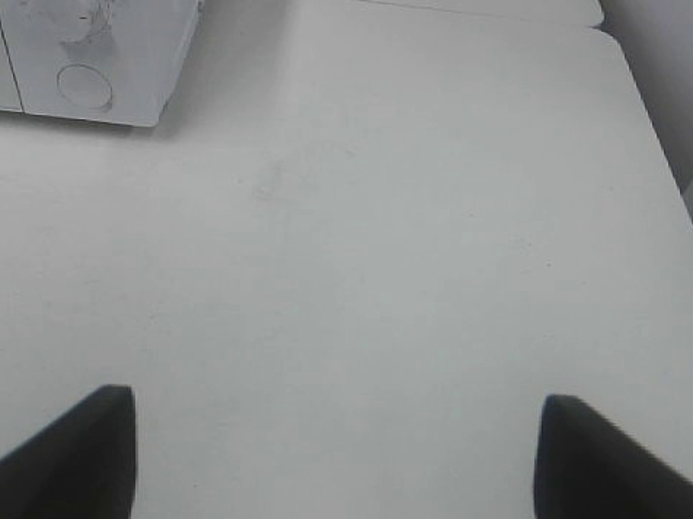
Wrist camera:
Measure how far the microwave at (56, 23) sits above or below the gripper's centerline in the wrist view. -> You need 43 millimeters up.
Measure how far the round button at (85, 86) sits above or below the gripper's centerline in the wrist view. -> You need 1 millimeter up.
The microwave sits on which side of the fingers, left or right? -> Left for the microwave.
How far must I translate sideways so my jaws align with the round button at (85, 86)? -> 167 millimeters left or so.
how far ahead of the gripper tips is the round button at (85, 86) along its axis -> 402 millimeters forward.
